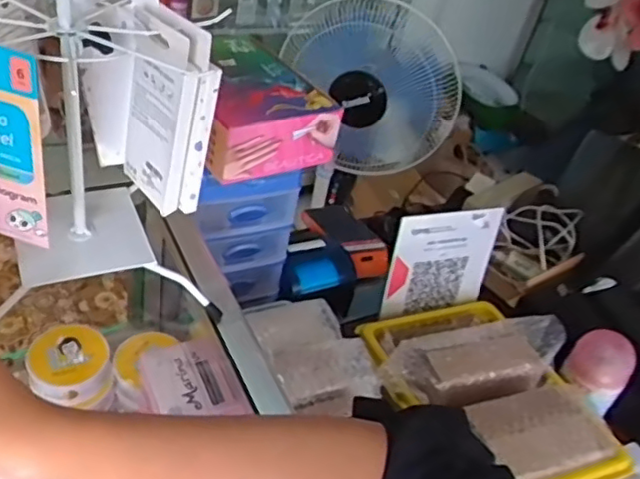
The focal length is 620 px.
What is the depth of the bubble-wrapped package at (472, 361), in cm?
70.7
